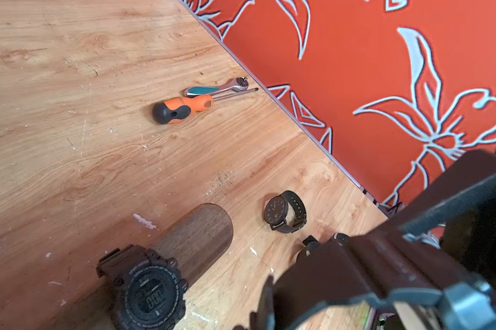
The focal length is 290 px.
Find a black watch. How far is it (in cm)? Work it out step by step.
Position in the image: (276, 209)
Edges: (275, 196), (294, 231)
Size in pixels = √((294 - 275)² + (231 - 196)²) = 40 px
Real size ≈ 5.9 cm
Depth = focal length × real size / size in pixels = 290 × 5.9 / 40 = 42.8 cm
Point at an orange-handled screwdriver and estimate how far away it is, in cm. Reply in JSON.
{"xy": [170, 111], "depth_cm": 40.6}
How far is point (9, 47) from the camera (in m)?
0.365
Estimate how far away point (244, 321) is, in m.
0.324
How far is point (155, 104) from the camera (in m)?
0.438
